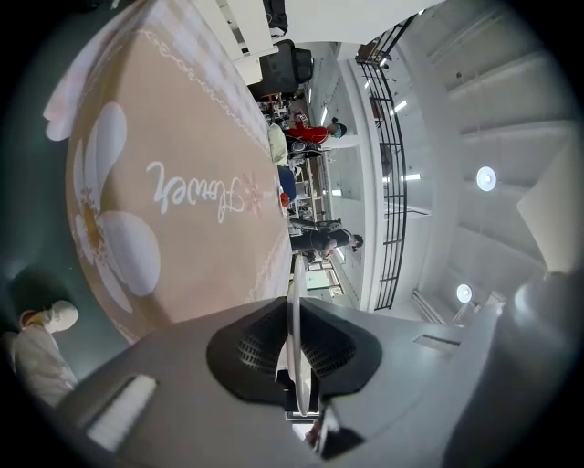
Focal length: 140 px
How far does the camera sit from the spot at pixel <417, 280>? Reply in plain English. From the viewpoint of this photo, the spot at pixel <417, 280> is 3.68m away.
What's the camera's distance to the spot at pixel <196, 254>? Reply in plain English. In this image, the depth of the spot at pixel <196, 254> is roughly 0.11m.
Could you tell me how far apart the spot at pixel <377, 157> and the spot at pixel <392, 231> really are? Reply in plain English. The distance from the spot at pixel <377, 157> to the spot at pixel <392, 231> is 1.97m.
